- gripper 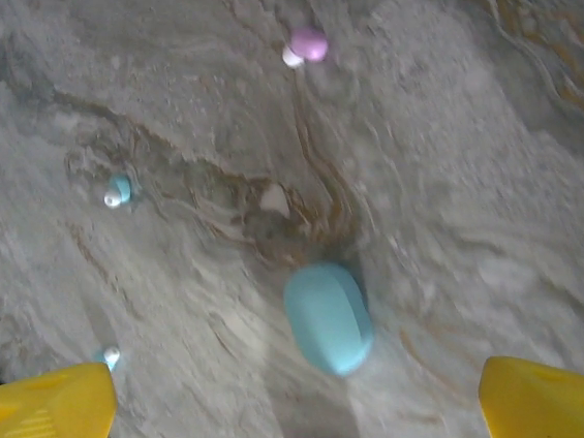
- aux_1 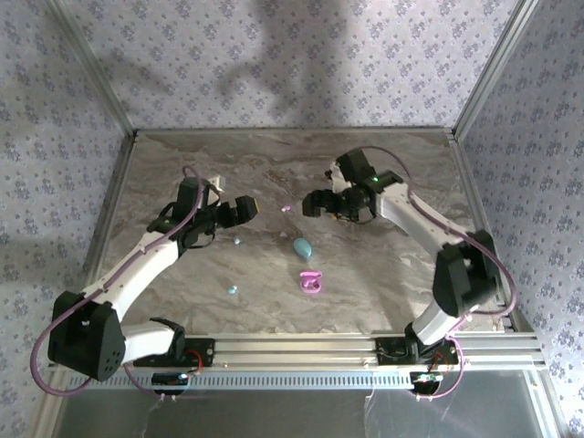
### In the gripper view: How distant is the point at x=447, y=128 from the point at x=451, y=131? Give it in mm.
about 2 mm

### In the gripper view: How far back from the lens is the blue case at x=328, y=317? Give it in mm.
about 211 mm

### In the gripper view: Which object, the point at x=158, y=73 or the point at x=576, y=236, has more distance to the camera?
the point at x=158, y=73

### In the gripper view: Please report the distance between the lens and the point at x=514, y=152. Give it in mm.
about 184 mm

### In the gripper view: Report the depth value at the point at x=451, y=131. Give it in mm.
about 197 mm

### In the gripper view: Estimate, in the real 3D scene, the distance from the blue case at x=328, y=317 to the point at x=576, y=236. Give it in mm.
about 120 mm

